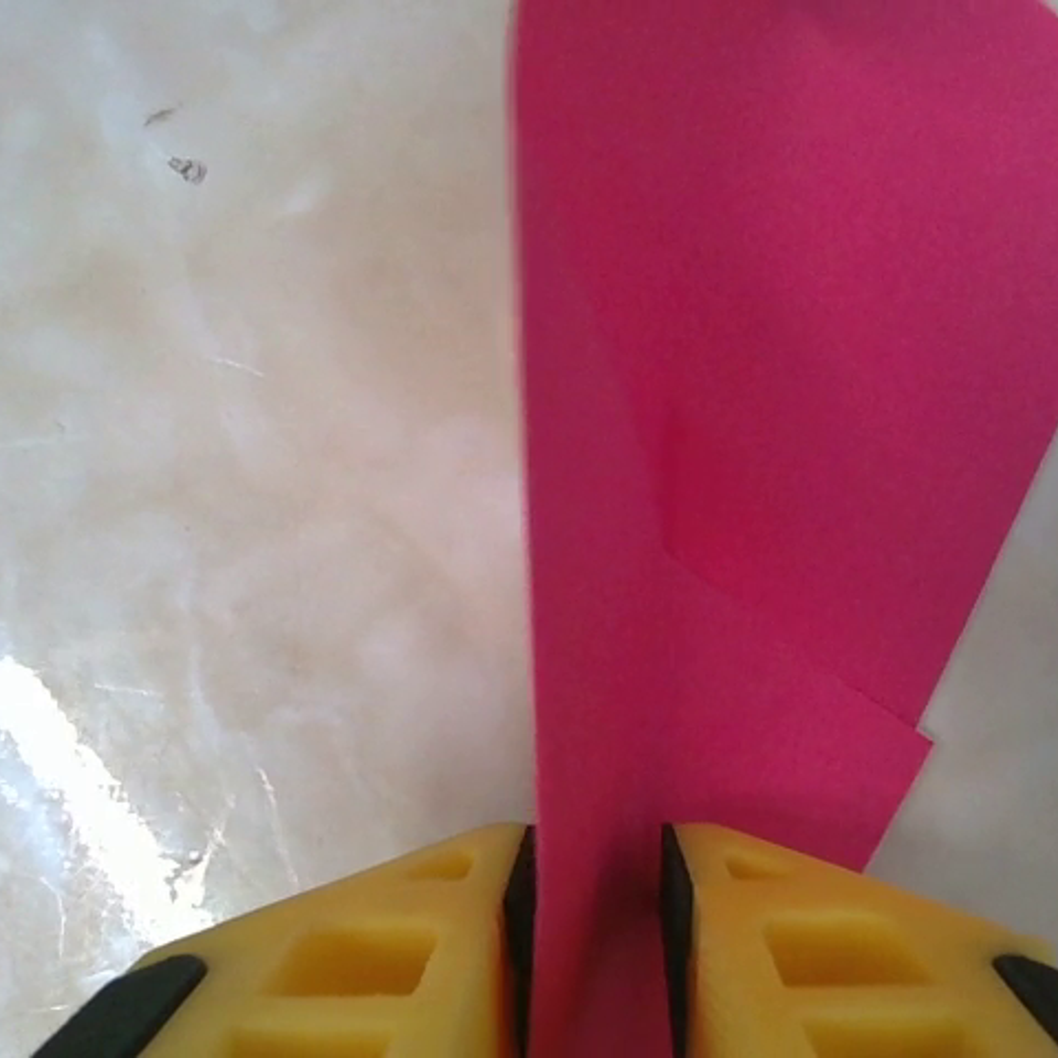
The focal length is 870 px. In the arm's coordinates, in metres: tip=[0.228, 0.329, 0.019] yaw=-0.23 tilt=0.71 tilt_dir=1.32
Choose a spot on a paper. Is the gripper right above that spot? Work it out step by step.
Paper: at (818, 331)
Where the gripper would land: (603, 864)
Gap right in the picture ≈ 0.029 m
Gap up in the picture ≈ 0.067 m
Picture right, in the arm's axes = (cos(yaw), sin(yaw)) = (cos(-0.23), sin(-0.23)) = (0.974, -0.228)
Picture up, in the arm's axes = (-sin(yaw), cos(yaw)) = (0.228, 0.974)
Move = gap right * picture right + gap up * picture up = 0.029 * (0.974, -0.228) + 0.067 * (0.228, 0.974) = (0.044, 0.059) m
New position = tip + move = (0.228, 0.329) + (0.044, 0.059) = (0.272, 0.388) m
Length of the move = sqrt(0.044^2 + 0.059^2) = 0.074 m
Lined up (within 0.02 m)? 0.074 >= 0.02, so no
